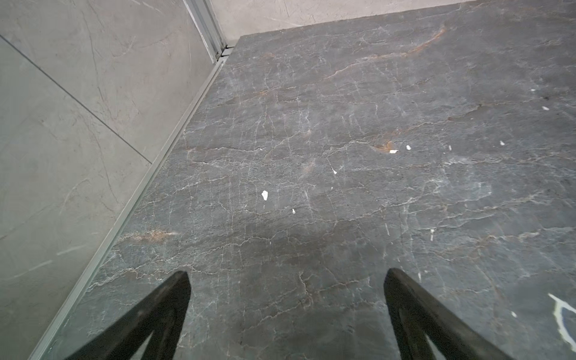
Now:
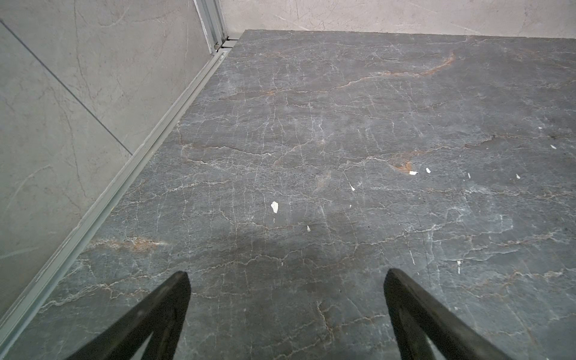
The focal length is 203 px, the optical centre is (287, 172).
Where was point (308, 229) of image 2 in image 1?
[293, 211]
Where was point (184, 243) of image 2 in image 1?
[191, 231]
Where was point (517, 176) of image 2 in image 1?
[501, 143]
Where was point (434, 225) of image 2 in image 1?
[410, 198]
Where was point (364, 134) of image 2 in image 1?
[347, 120]
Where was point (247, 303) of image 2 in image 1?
[241, 277]
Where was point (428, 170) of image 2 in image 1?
[409, 147]
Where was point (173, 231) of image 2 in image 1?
[182, 222]
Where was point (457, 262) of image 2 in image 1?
[431, 230]
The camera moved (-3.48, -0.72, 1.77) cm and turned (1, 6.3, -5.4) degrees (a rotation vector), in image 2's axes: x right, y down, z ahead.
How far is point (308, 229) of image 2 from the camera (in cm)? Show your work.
In image 1: (293, 211)
Lens distortion: small
Without the rotation = (293, 211) rotated by (-1, -6.3, 5.4) degrees = (267, 214)
Parallax in x = 267 − 308 = -41 px
Pixels from centre = 267 − 287 = -20 px
Depth = (focal length × move right − pixels from centre × move ahead) ÷ parallax = (203 × (-3.48) − (-20) × 1.77) ÷ (-41) = (-706.44 − (-35.4)) ÷ (-41) = -671.04 ÷ (-41) = 16.4 cm
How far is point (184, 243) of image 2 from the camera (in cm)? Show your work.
In image 1: (191, 231)
Lens distortion: small
Without the rotation = (191, 231) rotated by (-1, -6.3, 5.4) degrees = (156, 228)
Parallax in x = 156 − 184 = -28 px
Pixels from centre = 156 − 287 = -131 px
Depth = (focal length × move right − pixels from centre × move ahead) ÷ parallax = (203 × (-3.48) − (-131) × 1.77) ÷ (-28) = (-706.44 − (-231.87)) ÷ (-28) = -474.57 ÷ (-28) = 16.9 cm
